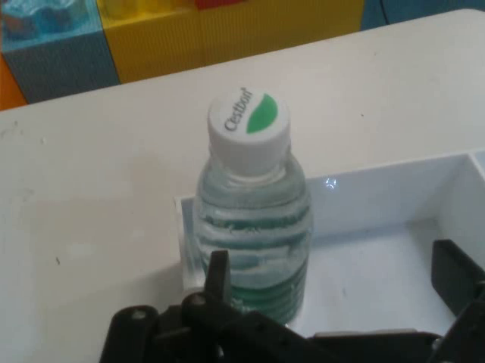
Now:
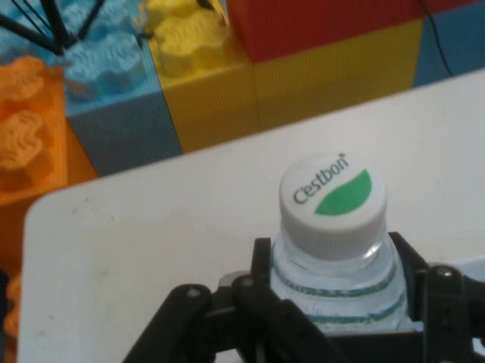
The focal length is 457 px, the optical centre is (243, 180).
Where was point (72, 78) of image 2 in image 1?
[8, 12]
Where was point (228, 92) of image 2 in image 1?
[173, 38]
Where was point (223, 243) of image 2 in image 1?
[153, 167]
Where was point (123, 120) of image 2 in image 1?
[62, 60]
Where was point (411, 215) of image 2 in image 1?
[334, 146]
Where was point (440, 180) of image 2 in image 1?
[364, 116]
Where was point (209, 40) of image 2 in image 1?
out of view
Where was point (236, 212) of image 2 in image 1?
[169, 140]
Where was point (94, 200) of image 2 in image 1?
[23, 124]
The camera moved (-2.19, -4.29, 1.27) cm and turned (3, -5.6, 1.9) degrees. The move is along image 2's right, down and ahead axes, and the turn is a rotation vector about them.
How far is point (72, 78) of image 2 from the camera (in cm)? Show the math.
Same point in image 1: (8, 12)
Lens distortion: small
Corrected for the turn = (8, 12) rotated by (-3, 5.6, -1.9) degrees = (61, 52)
Disparity in y = 52 - 78 = -26 px
Pixels from centre = 52 - 180 = -128 px
Depth = (focal length · move down - pixels from centre · move ahead) / disparity = (457 · (-4.29) - (-128) · 1.27) / (-26) = (-1960.53 - (-162.56)) / (-26) = -1797.97 / (-26) = 69.2 cm
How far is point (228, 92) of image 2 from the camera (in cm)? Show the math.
Same point in image 1: (173, 38)
Lens distortion: small
Corrected for the turn = (173, 38) rotated by (-3, 5.6, -1.9) degrees = (215, 67)
Disparity in y = 67 - 92 = -25 px
Pixels from centre = 67 - 180 = -113 px
Depth = (focal length · move down - pixels from centre · move ahead) / disparity = (457 · (-4.29) - (-113) · 1.27) / (-25) = (-1960.53 - (-143.51)) / (-25) = -1817.02 / (-25) = 72.7 cm
